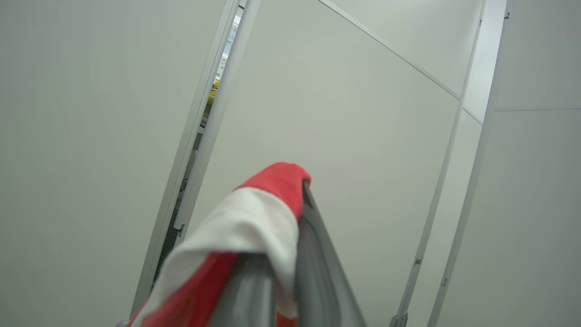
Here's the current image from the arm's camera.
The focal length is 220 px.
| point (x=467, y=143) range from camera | 40.3 in. |
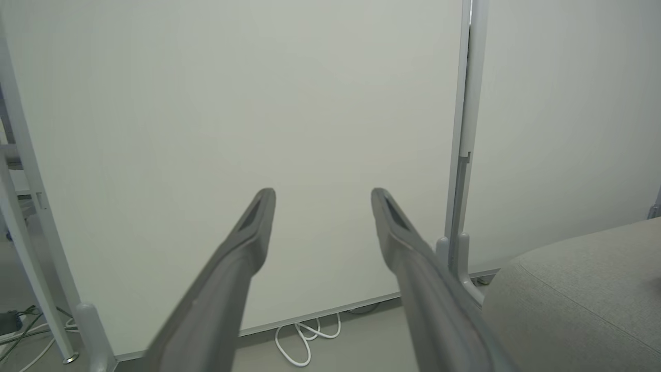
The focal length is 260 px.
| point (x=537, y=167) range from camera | 32.0 in. |
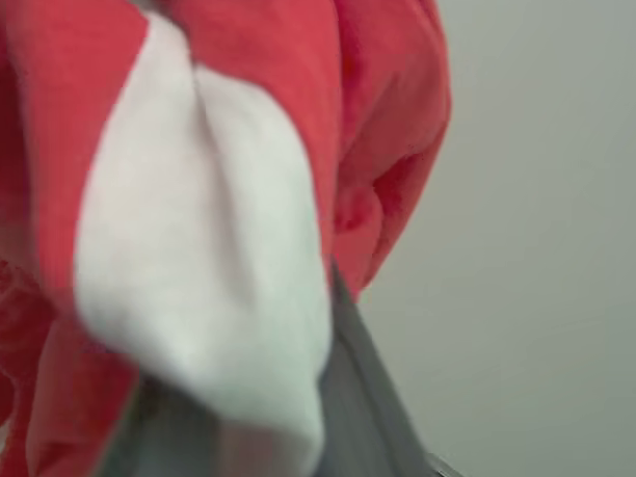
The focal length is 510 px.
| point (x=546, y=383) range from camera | 24.5 in. |
